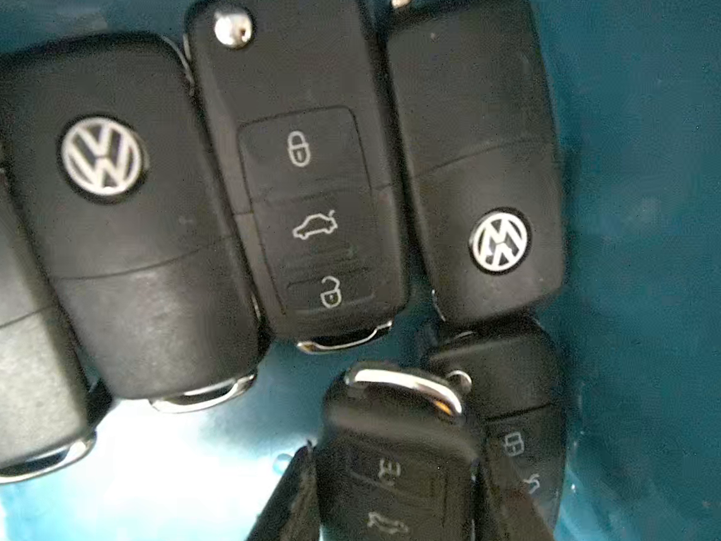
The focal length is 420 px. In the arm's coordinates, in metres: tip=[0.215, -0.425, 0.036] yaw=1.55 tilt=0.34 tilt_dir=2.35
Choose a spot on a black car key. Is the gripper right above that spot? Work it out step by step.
Black car key: at (394, 500)
Where the gripper would land: (397, 474)
Offset right in the picture ≈ -0.004 m
Offset up in the picture ≈ 0.006 m (as if seen from straight overhead; perspective puts the point's pixel below the landing spot)
Picture right, in the arm's axes = (cos(yaw), sin(yaw)) = (cos(1.55), sin(1.55)) = (0.021, 1.000)
Picture up, in the arm's axes = (-sin(yaw), cos(yaw)) = (-1.000, 0.021)
Move = offset right · picture right + offset up · picture up = -0.004 · (0.021, 1.000) + 0.006 · (-1.000, 0.021) = (-0.006, -0.004) m
Goal = tip + move = (0.215, -0.425) + (-0.006, -0.004) = (0.209, -0.429) m
Length of the move = √((-0.006)² + (-0.004)²) = 0.007 m
Lined up (within 0.02 m)? 0.007 < 0.02, so yes
